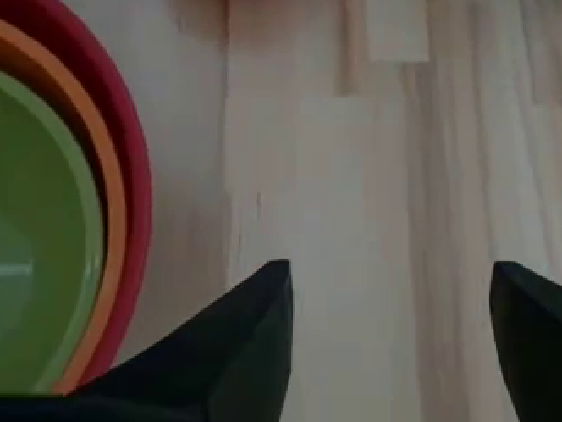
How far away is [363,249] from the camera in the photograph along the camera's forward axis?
333mm

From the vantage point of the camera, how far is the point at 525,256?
33.3 cm

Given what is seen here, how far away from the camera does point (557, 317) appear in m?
0.08

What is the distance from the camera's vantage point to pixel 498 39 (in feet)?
1.22

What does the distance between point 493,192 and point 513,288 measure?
0.893 feet

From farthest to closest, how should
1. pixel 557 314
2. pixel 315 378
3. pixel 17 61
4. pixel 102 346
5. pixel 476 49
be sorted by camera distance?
pixel 476 49 > pixel 315 378 > pixel 17 61 > pixel 102 346 > pixel 557 314

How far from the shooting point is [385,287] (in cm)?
32.7

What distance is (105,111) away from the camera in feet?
0.80

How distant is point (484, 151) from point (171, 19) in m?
0.23

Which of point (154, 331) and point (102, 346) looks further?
point (154, 331)

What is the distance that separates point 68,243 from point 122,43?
0.524ft

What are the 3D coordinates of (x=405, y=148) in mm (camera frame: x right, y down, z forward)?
(81, -41, 350)

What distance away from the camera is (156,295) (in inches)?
12.83

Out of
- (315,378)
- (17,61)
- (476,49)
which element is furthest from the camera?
(476,49)

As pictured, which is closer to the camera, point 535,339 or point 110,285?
point 535,339

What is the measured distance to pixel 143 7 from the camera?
0.37 m

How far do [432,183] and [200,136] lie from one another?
0.15 meters

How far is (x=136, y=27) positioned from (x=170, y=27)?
0.86 inches

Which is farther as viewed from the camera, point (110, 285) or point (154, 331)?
point (154, 331)

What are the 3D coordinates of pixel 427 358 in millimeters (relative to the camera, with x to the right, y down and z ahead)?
(86, 86, 317)

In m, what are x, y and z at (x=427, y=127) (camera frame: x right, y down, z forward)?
(0.097, -0.055, 0.354)

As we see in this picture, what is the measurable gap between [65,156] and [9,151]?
43 mm

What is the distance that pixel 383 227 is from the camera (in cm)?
33.6
